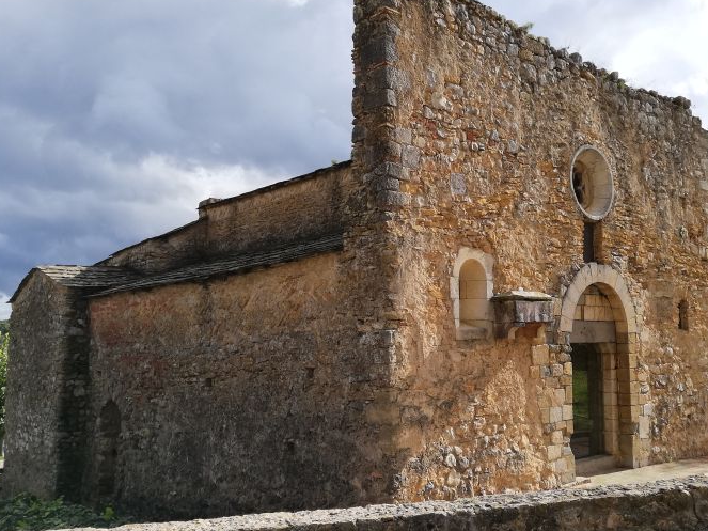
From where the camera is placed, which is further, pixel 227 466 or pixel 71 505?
pixel 71 505

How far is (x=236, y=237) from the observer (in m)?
13.2

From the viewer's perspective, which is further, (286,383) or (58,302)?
(58,302)

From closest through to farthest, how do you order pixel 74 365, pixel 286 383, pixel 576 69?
pixel 286 383
pixel 576 69
pixel 74 365

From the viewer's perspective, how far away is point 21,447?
14031mm

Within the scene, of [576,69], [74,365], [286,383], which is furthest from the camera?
[74,365]

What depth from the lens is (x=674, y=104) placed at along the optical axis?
1254 cm

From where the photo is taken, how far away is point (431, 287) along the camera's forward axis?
8.03 meters

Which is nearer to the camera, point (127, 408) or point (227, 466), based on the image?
point (227, 466)

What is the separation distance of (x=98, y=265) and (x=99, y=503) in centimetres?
514

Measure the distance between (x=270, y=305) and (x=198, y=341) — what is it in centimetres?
186

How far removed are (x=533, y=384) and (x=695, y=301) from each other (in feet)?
17.0

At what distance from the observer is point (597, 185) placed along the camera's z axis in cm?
1096

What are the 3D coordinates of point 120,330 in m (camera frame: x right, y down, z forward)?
(-4.04, 1.13, 12.28)

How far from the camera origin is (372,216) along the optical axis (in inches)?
306

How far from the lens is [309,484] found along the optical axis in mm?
8183

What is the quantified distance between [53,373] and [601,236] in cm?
989

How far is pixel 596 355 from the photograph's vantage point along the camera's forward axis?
1120 centimetres

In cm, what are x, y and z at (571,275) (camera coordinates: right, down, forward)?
(316, 14, 1001)

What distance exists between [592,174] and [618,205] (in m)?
0.67

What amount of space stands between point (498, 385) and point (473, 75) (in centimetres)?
394

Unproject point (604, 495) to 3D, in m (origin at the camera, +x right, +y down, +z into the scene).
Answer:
(1.95, 1.79, 5.33)

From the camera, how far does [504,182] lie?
9128 millimetres
